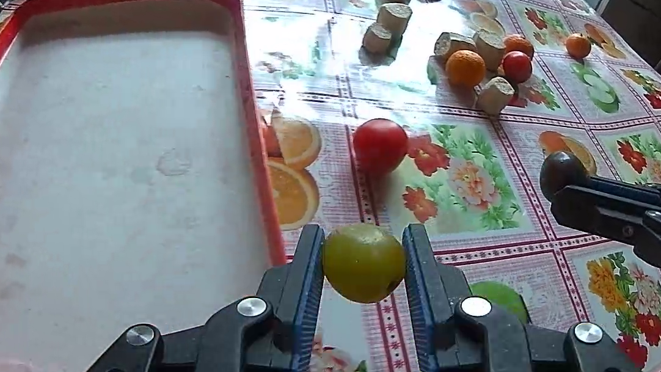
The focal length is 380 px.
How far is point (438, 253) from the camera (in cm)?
19.6
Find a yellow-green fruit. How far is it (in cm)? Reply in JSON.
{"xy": [364, 263], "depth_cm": 10.6}
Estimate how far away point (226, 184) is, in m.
0.191
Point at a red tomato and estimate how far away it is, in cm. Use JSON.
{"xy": [379, 144], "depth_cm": 21.1}
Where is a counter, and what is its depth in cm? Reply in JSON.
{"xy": [503, 190], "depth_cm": 24.2}
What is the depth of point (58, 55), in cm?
21.7
